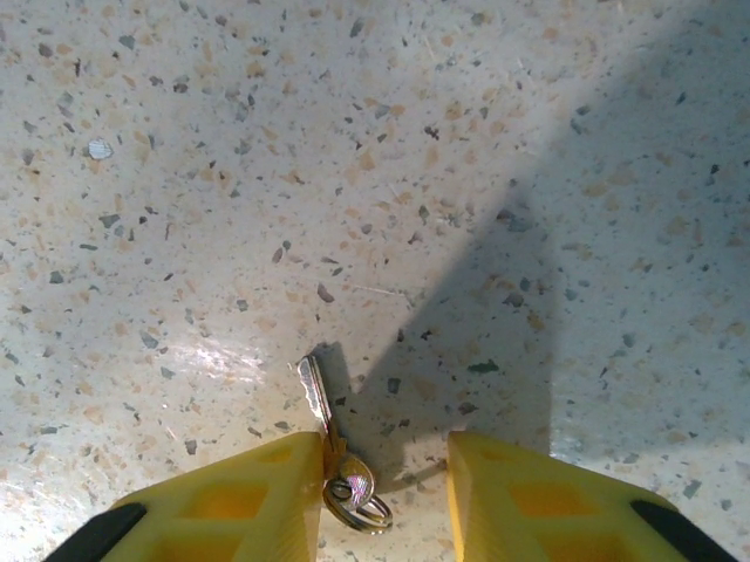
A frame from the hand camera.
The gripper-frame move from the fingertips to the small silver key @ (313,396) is 1.4 cm to the left, 1.0 cm up and 0.6 cm forward.
